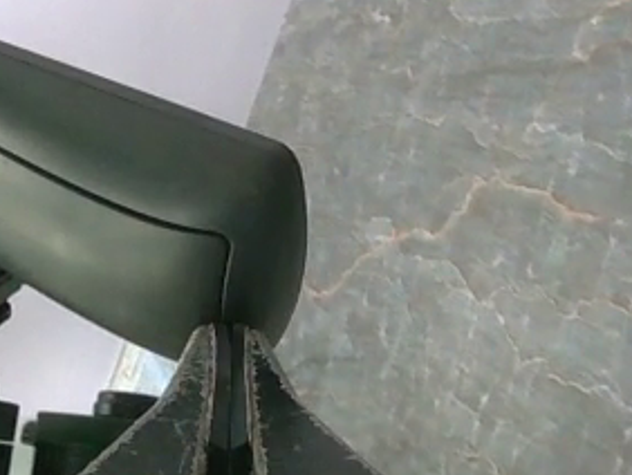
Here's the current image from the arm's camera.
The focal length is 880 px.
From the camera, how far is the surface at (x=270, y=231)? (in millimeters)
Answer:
140 millimeters
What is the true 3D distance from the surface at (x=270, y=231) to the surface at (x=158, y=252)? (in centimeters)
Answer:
1.8 centimeters
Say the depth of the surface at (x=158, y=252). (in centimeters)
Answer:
14.0 centimeters
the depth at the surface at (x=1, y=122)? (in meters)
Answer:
0.149 meters
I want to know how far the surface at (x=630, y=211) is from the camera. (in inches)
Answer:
13.9 inches
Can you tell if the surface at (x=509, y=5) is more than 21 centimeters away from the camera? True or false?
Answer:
True
